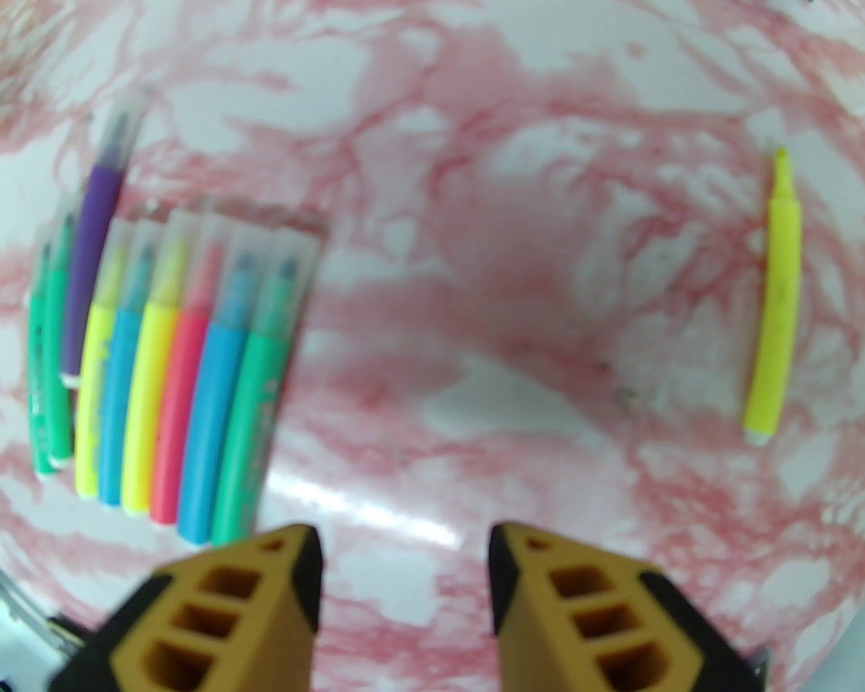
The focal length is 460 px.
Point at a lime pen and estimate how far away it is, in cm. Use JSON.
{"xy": [292, 255], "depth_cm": 14.9}
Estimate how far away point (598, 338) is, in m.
0.143
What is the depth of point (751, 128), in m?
0.129
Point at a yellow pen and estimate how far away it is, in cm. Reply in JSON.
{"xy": [172, 263], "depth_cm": 14.7}
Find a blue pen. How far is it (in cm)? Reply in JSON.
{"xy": [247, 253], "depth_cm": 14.9}
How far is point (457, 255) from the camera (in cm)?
14.7
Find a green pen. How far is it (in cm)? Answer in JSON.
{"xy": [58, 400], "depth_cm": 16.1}
